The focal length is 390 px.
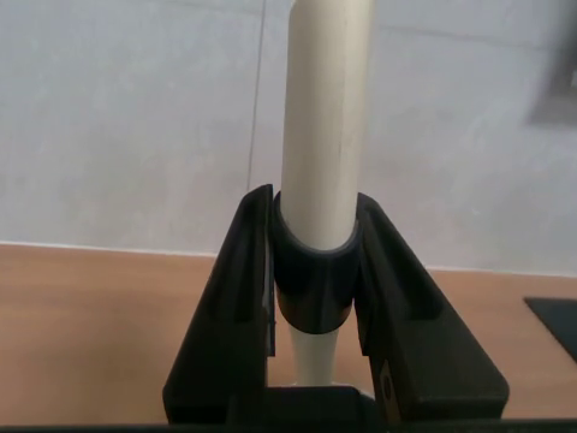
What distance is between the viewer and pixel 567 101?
62.9 centimetres

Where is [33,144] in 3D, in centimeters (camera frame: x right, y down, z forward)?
(-39.8, -11.1, 59.8)

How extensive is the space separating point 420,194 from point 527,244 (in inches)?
11.03

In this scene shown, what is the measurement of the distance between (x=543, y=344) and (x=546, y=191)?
0.951 ft

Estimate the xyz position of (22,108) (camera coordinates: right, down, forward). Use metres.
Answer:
(-0.394, -0.159, 0.567)

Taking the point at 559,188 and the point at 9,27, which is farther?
the point at 559,188

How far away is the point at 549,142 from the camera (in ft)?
2.184

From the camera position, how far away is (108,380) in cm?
45.8

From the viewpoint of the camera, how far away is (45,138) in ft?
1.953

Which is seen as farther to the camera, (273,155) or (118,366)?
(273,155)

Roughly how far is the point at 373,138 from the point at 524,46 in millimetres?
254

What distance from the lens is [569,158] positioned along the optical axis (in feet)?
2.191

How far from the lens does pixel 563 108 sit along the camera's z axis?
632mm

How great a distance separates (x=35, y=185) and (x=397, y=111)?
0.606 metres

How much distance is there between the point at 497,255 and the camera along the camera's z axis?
2.696 feet

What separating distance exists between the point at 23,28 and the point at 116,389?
482mm

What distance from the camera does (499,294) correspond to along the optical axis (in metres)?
0.741

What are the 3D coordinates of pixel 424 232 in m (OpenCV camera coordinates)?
(0.271, 0.032, 0.781)

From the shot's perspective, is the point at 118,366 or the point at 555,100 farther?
the point at 555,100

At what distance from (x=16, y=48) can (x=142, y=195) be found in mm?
269

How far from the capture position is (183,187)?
66.6 centimetres
